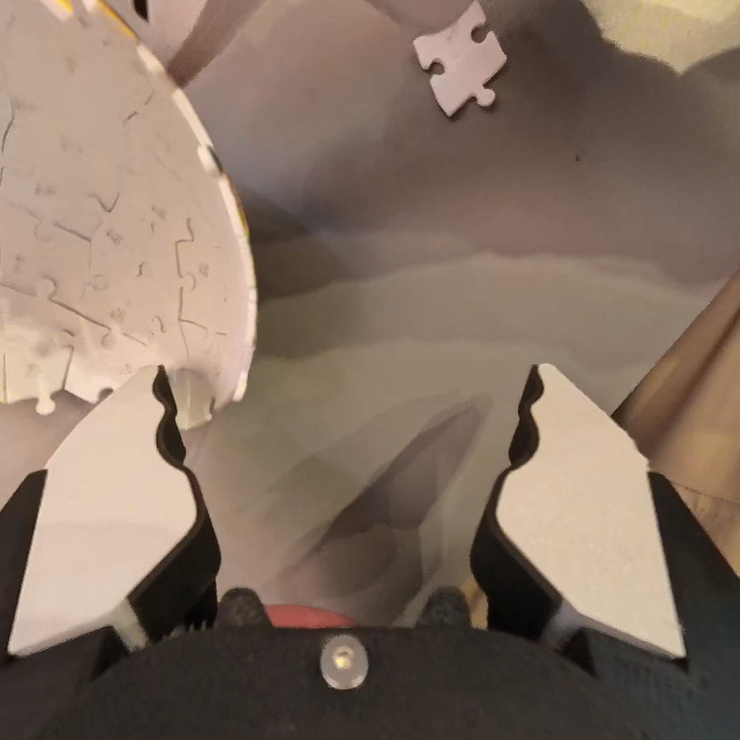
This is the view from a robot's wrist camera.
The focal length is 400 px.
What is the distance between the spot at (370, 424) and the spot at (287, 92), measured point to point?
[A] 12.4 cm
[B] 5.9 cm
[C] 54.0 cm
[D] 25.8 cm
A

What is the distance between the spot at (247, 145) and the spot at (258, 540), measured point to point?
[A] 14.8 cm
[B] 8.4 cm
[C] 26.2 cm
A

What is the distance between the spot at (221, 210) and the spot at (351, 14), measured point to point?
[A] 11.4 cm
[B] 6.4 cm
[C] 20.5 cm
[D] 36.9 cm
A

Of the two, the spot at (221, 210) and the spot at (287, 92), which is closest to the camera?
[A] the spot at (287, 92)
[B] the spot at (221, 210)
B

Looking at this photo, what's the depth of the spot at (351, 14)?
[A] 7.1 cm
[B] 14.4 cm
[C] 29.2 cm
B

